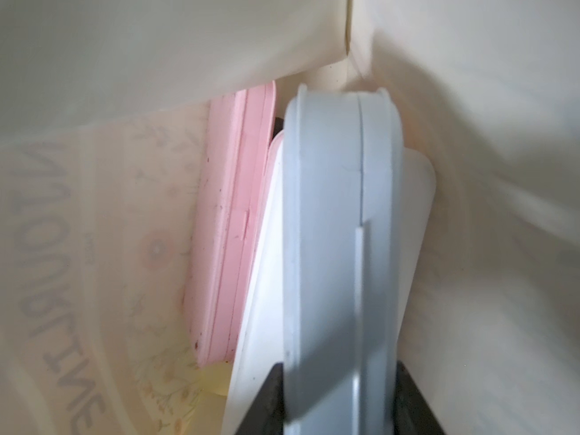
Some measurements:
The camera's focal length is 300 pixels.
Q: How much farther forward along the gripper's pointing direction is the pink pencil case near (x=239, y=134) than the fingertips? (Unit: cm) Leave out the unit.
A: 12.3
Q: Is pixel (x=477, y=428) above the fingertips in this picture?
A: no
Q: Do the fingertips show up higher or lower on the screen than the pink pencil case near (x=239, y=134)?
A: lower
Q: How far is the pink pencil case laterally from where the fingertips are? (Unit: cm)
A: left: 5.8
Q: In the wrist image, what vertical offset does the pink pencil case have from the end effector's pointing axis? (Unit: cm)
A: up: 3.8
